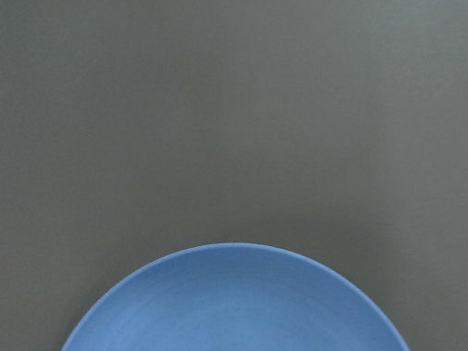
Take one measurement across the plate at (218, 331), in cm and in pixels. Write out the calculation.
Real span ≈ 18.3 cm
Edges: (72, 331), (396, 331)
Apparent span = 396 - 72 = 324 px
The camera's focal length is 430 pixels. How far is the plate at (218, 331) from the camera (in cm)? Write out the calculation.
Depth = focal length · real span / apparent span = 430 · 18.3 / 324 = 24.3 cm
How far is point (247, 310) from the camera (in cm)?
26.6
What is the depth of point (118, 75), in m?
0.300
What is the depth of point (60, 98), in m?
0.302
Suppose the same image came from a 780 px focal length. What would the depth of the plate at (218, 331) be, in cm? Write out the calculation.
Depth = focal length · real span / apparent span = 780 · 18.3 / 324 = 44.1 cm
